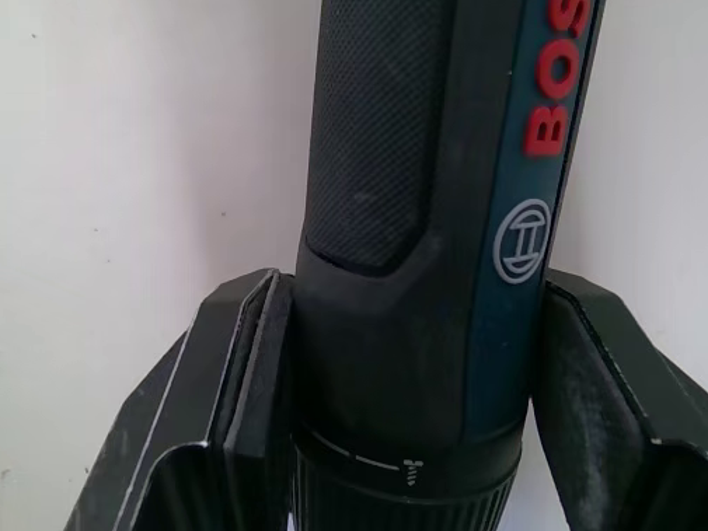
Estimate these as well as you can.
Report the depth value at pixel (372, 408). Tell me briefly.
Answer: Seen from the camera, pixel (372, 408) lies at a depth of 74mm.
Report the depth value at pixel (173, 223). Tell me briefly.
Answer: Seen from the camera, pixel (173, 223) lies at a depth of 106mm.
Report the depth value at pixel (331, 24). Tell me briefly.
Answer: Seen from the camera, pixel (331, 24) lies at a depth of 66mm.
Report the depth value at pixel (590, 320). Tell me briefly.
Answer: Seen from the camera, pixel (590, 320) lies at a depth of 71mm.
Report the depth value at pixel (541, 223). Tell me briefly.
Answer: Seen from the camera, pixel (541, 223) lies at a depth of 69mm.
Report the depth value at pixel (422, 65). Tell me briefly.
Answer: Seen from the camera, pixel (422, 65) lies at a depth of 60mm.
